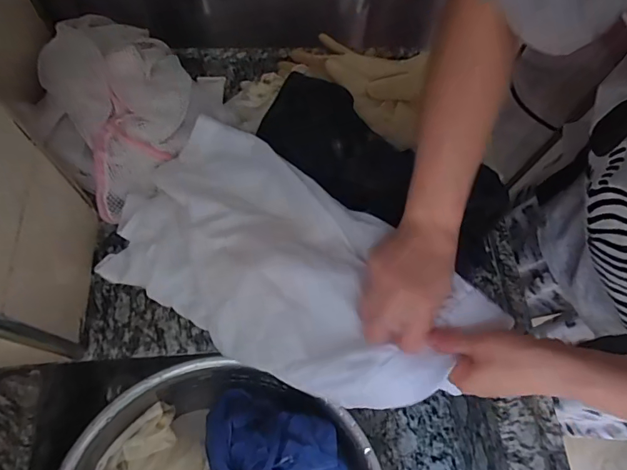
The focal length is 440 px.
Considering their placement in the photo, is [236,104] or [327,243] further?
[236,104]

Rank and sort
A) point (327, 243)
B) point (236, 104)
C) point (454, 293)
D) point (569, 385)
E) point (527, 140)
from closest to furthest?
point (569, 385) → point (454, 293) → point (327, 243) → point (236, 104) → point (527, 140)

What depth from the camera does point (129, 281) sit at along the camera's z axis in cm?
46.2

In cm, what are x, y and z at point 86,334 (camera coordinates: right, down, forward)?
(-23.6, 10.4, 45.9)

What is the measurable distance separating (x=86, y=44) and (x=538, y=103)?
2.960 feet

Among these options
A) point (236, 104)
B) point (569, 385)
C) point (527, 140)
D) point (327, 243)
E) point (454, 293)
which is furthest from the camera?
point (527, 140)

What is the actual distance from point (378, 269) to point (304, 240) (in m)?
0.097

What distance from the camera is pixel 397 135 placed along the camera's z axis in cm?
55.8

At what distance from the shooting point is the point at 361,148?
1.661 feet

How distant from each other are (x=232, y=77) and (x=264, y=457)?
0.475 metres

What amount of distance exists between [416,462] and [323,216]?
14.12 inches

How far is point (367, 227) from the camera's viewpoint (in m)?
0.485

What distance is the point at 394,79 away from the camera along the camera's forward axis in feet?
1.899

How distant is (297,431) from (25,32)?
23.02 inches

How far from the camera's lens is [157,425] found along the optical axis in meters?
0.523

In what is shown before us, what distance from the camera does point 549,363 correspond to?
35.8cm

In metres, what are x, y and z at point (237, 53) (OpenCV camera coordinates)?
(-0.102, -0.246, 0.592)

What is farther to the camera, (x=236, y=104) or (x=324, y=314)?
(x=236, y=104)

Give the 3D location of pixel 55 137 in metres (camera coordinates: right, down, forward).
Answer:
(-0.267, -0.102, 0.456)

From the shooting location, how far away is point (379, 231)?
48.2 cm

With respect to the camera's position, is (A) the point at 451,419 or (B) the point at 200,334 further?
(A) the point at 451,419

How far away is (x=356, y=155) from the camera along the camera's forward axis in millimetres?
498

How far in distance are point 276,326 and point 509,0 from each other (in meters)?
0.335
